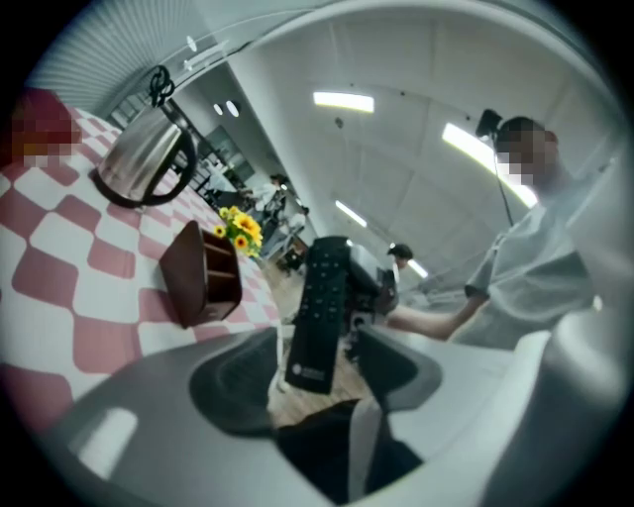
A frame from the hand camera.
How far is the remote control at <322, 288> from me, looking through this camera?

Roughly 11.8 centimeters

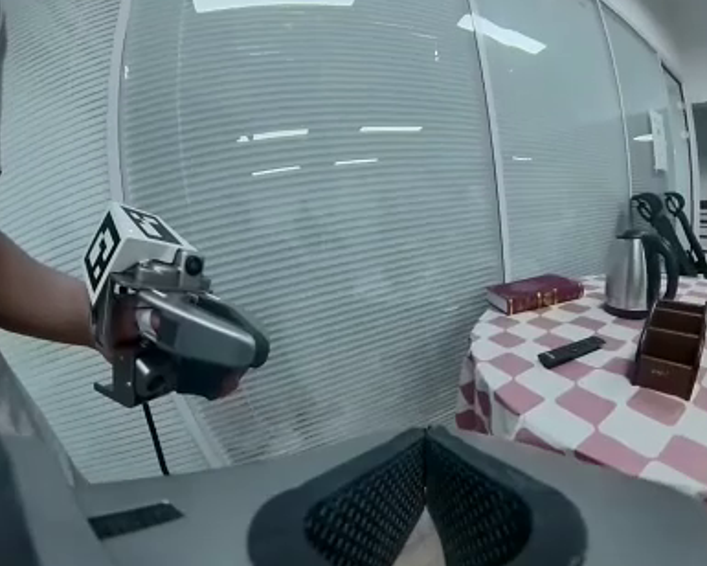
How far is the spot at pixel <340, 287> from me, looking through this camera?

Roughly 77.1 centimeters

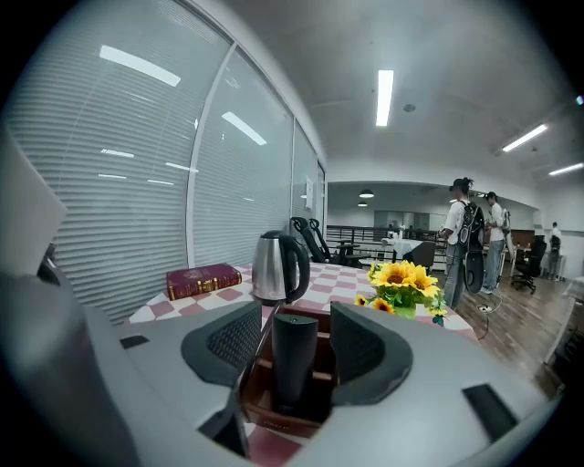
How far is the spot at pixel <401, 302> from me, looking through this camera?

Roughly 20.1 centimeters

